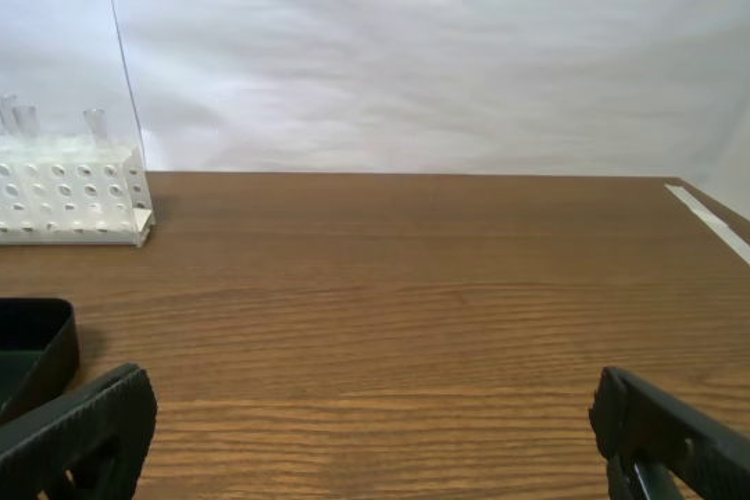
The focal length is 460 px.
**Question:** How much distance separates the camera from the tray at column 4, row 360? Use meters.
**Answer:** 0.313

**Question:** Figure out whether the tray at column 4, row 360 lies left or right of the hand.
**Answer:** left

